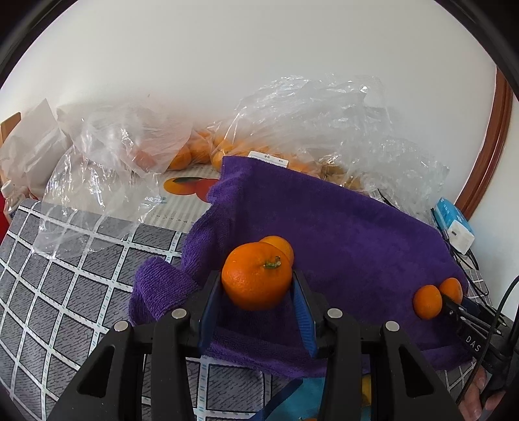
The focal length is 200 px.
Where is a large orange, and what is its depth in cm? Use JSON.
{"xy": [256, 274], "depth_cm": 10.0}
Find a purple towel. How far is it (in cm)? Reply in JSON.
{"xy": [359, 252], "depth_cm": 20.4}
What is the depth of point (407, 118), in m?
0.278
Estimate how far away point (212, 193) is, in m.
0.180
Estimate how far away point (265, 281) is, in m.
0.099
